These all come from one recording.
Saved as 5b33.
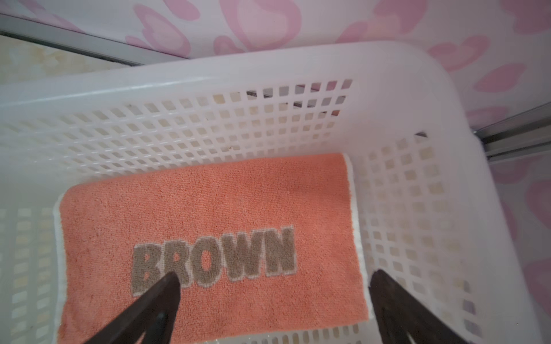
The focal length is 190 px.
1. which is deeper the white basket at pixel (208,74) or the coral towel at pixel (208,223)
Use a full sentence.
As for the white basket at pixel (208,74) and the coral towel at pixel (208,223), the farther away is the coral towel.
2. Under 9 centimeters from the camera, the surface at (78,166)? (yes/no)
no
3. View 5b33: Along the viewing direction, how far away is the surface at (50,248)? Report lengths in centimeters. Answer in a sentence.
The camera's distance to the surface at (50,248) comes out to 17.1 centimeters.
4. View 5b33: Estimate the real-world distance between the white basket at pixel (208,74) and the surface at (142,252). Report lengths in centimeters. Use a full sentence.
The white basket at pixel (208,74) and the surface at (142,252) sit about 15.6 centimeters from each other.
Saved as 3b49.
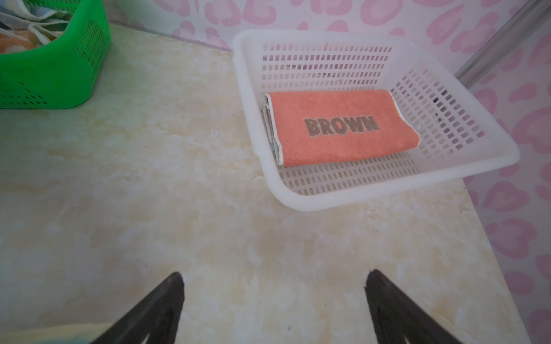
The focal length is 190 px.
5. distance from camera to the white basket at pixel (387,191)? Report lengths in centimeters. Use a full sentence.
The distance from the camera to the white basket at pixel (387,191) is 18.5 centimeters.
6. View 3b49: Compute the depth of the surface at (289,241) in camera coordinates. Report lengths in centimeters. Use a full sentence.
Relative to the camera, the surface at (289,241) sits at a depth of 25.5 centimeters.
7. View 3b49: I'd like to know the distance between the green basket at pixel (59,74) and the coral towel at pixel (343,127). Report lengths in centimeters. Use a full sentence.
Going straight from the green basket at pixel (59,74) to the coral towel at pixel (343,127) covers 40.6 centimeters.
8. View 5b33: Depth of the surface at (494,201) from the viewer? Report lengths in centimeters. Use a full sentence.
The range from the camera to the surface at (494,201) is 9.9 centimeters.
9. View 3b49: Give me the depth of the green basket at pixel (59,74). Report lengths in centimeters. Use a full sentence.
The estimated depth of the green basket at pixel (59,74) from the camera is 24.4 centimeters.
